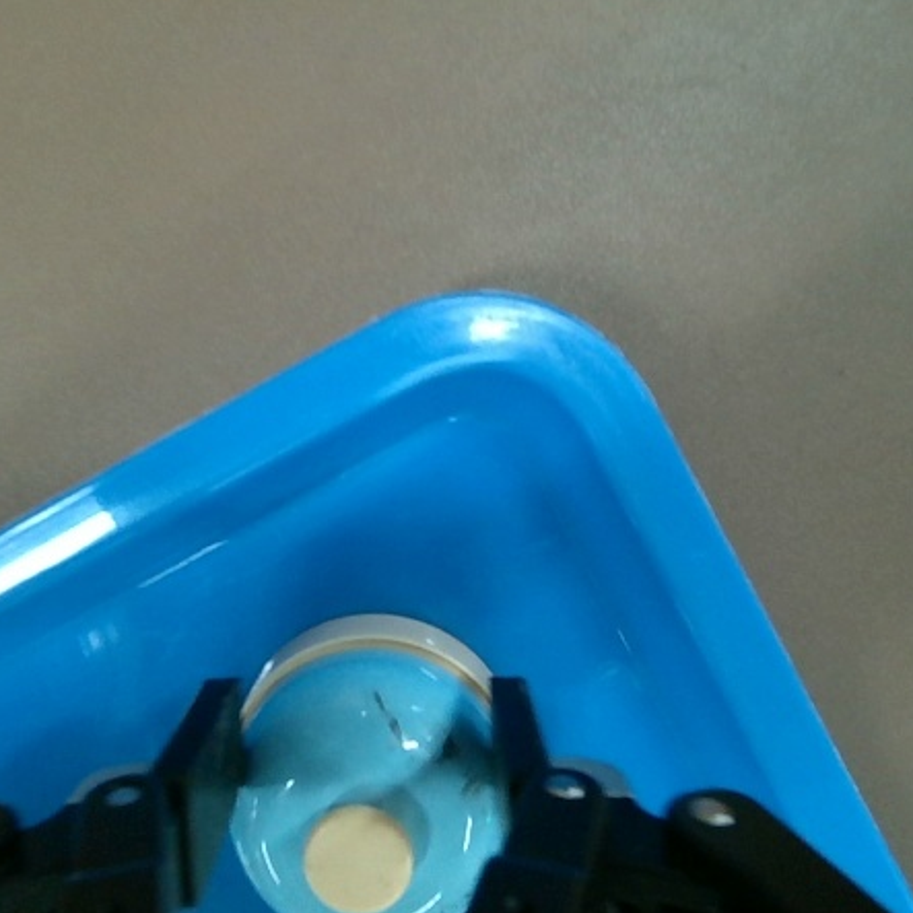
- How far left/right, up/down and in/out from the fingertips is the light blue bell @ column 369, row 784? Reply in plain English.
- 0.2 cm to the right, 0.4 cm down and 1.9 cm back to reach the light blue bell @ column 369, row 784.
